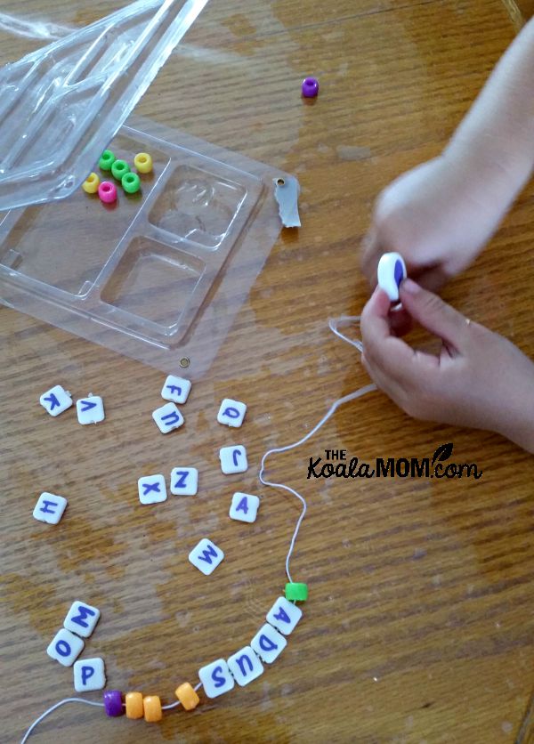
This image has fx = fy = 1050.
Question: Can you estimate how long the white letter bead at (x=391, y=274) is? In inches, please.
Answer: I'd say 0.7 inches.

